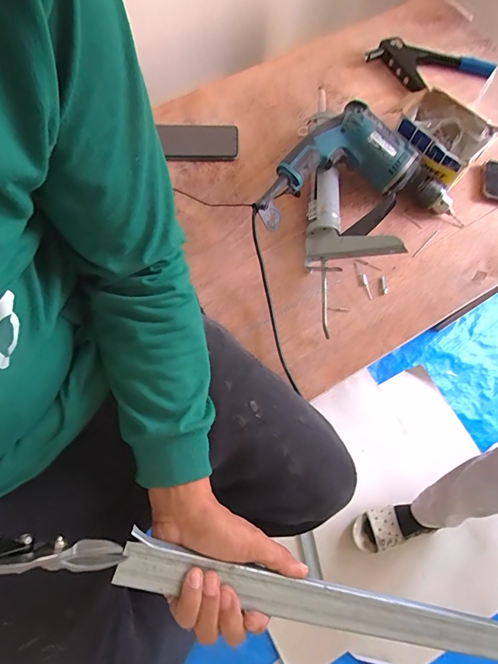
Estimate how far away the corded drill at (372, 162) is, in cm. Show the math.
Endpoints: (256, 202), (452, 202)
True size ≈ 31.7 cm
Size in the image = 452 − 256 = 196 px
Focal length ≈ 380 px
Depth = focal length × true size / size in the image = 380 × 31.7 / 196 = 61.5 cm
